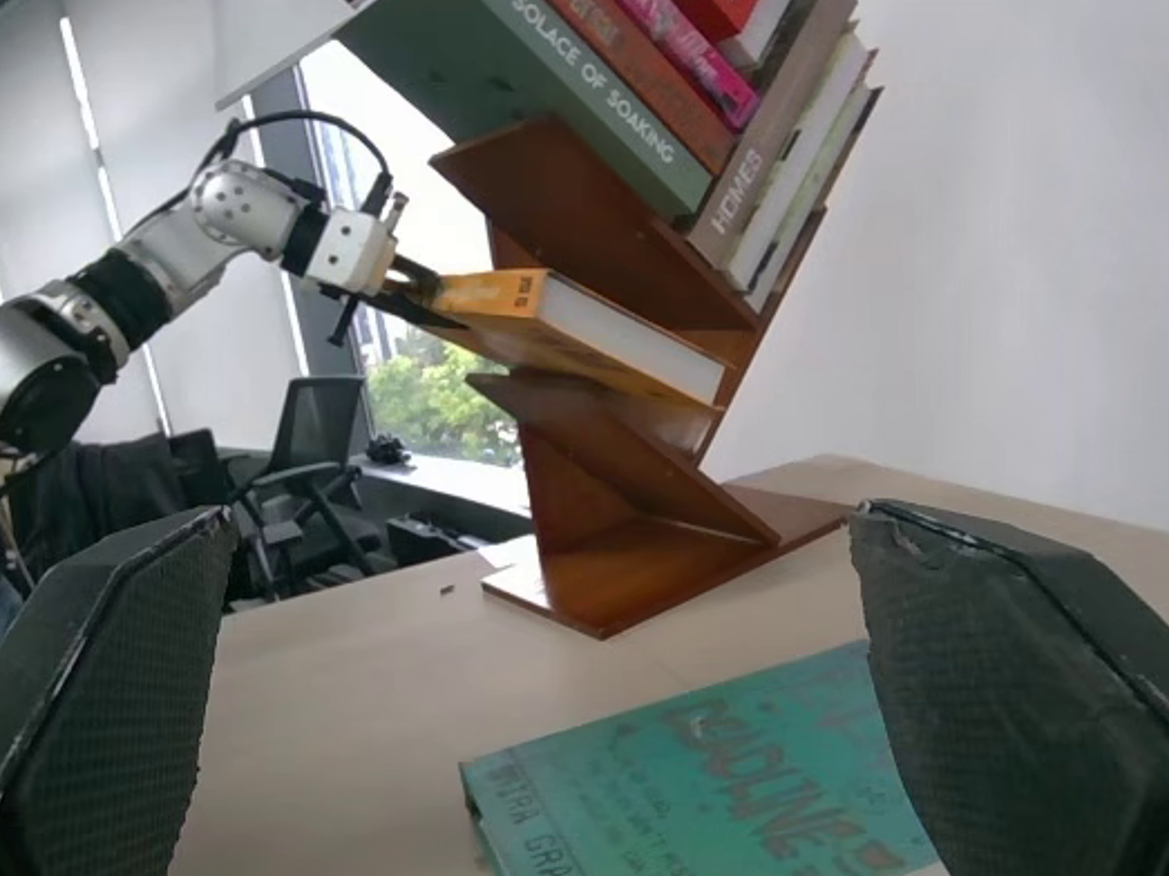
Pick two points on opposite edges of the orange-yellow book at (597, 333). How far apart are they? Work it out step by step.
True size ~ 18.0 cm
Opposite edges: (436, 297), (715, 360)
Size in the image = sqrt((715 - 436)**2 + (360 - 297)**2) = 286 px
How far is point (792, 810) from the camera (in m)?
0.355
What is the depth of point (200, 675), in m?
0.086
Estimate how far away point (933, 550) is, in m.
0.083
